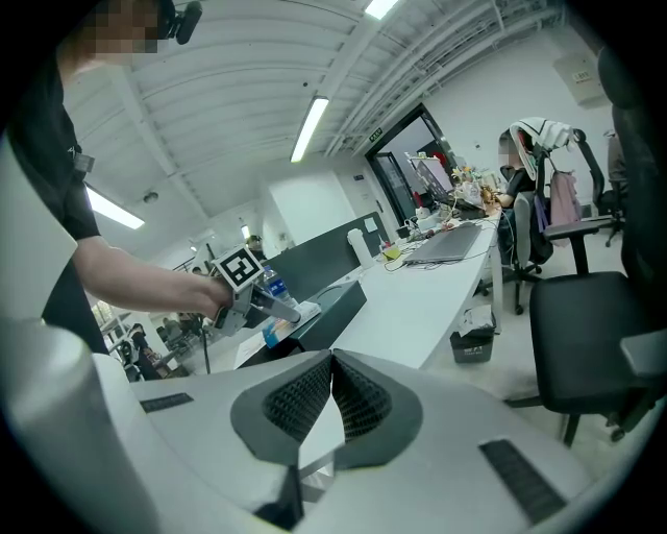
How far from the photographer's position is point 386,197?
12.597 ft

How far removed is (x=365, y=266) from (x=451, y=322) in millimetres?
576

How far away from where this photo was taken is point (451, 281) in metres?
0.324

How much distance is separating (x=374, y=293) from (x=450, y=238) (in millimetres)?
397

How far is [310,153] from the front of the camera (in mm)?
2887

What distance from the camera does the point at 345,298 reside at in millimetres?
385

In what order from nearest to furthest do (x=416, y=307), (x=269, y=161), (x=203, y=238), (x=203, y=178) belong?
1. (x=416, y=307)
2. (x=203, y=178)
3. (x=269, y=161)
4. (x=203, y=238)

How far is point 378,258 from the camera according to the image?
843mm

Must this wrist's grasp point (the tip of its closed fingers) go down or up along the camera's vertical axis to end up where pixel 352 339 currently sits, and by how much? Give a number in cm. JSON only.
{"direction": "down", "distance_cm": 9.6}

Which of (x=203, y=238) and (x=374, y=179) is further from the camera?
(x=374, y=179)

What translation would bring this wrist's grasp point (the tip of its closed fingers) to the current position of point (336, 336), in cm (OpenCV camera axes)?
(1.1, 9.7, 22.7)

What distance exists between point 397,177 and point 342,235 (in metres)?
4.171

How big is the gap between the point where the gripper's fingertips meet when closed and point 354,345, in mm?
216

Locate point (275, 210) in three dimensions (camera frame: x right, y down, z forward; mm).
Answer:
(-1062, -1058, 2657)

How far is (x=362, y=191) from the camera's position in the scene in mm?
3474

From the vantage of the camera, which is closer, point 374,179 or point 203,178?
point 203,178

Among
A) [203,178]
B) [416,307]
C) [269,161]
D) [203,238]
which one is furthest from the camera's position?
[203,238]

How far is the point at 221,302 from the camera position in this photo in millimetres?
249

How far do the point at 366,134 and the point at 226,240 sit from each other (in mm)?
4017

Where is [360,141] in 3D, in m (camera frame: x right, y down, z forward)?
(0.605, -3.000, 3.095)

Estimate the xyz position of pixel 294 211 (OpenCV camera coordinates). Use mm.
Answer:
(-712, -1023, 2667)

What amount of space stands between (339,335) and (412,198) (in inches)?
180.99

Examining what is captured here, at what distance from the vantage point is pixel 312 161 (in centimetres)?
289.4

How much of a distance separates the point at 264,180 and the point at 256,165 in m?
0.364

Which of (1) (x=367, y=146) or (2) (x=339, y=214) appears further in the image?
(1) (x=367, y=146)

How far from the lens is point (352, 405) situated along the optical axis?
0.251 ft

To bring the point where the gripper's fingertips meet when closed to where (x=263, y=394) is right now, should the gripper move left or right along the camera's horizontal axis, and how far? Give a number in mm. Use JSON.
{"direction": "left", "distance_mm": 20}
